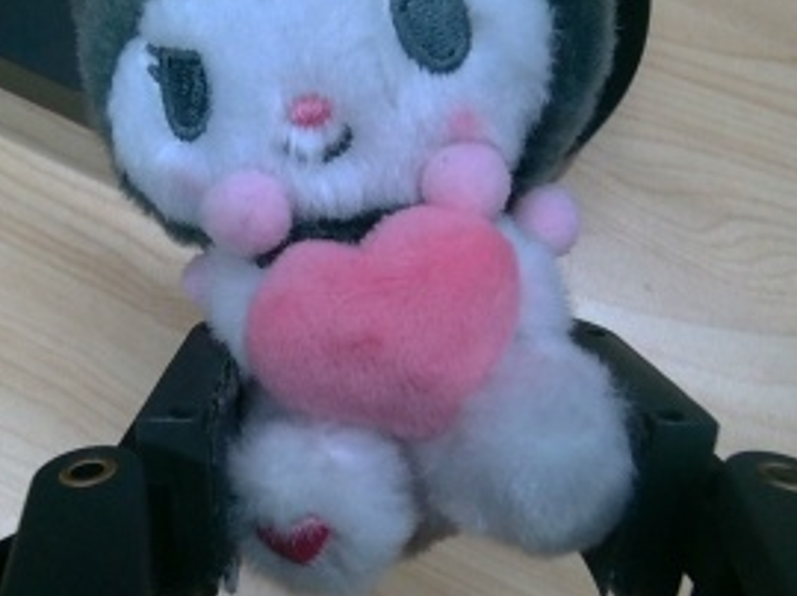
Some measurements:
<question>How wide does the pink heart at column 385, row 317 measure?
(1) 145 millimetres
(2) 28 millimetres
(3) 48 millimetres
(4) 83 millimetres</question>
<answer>2</answer>
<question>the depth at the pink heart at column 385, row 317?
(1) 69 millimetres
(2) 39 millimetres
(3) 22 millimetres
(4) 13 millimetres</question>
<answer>1</answer>
